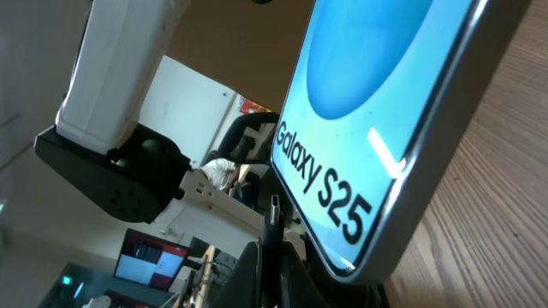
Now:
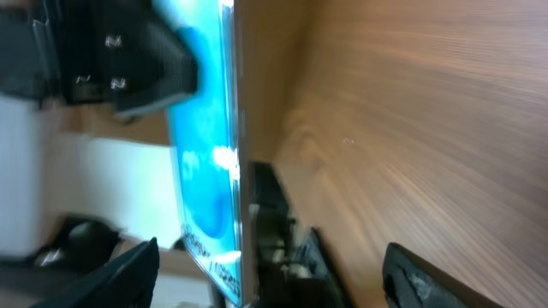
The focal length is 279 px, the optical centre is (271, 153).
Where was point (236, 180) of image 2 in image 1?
moved
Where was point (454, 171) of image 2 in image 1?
out of view
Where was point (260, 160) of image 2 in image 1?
hidden
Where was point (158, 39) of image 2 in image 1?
out of view
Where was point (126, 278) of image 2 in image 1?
on the gripper
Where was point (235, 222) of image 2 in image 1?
moved
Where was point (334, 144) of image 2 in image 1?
hidden
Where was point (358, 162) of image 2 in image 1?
[450, 173]
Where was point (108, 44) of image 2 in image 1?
out of view
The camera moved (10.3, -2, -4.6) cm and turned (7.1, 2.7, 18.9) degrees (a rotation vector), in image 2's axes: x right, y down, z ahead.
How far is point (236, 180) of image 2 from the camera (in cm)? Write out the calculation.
Same point in image 1: it moved, so can't triangulate
Estimated depth ≈ 9.7 cm
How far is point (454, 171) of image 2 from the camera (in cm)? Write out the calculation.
Same point in image 1: out of view, so can't triangulate
Estimated depth ≈ 28.9 cm
